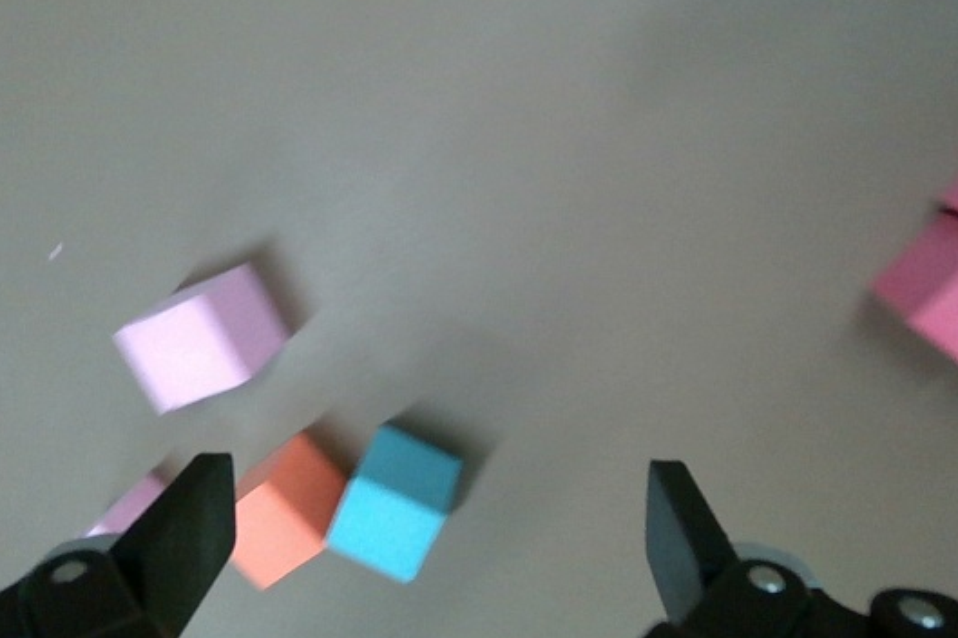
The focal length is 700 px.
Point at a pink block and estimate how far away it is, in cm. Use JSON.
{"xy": [205, 339], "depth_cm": 41.7}
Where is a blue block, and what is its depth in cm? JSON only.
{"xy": [392, 517], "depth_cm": 43.4}
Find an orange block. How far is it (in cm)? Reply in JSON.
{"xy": [290, 495], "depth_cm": 46.8}
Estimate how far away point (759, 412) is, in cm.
44.6
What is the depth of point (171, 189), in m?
0.457
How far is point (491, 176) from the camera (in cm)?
42.6
